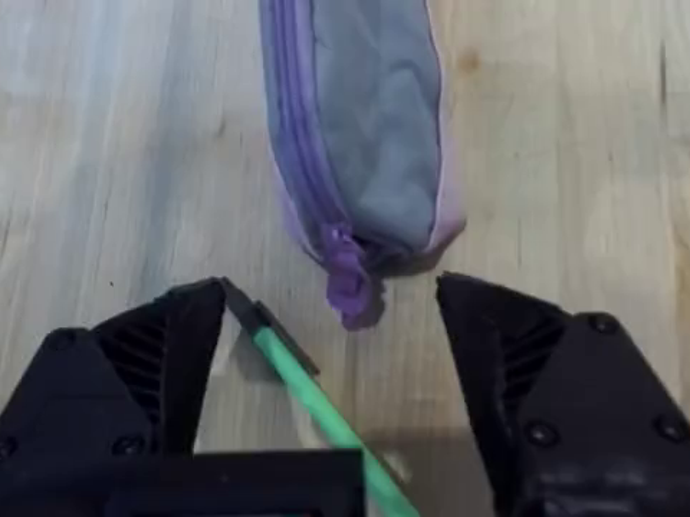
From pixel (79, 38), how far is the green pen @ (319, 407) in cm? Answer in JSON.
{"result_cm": 25.7}
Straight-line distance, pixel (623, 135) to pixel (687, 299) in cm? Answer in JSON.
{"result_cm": 7.6}
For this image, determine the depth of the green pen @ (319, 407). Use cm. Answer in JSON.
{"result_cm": 23.3}
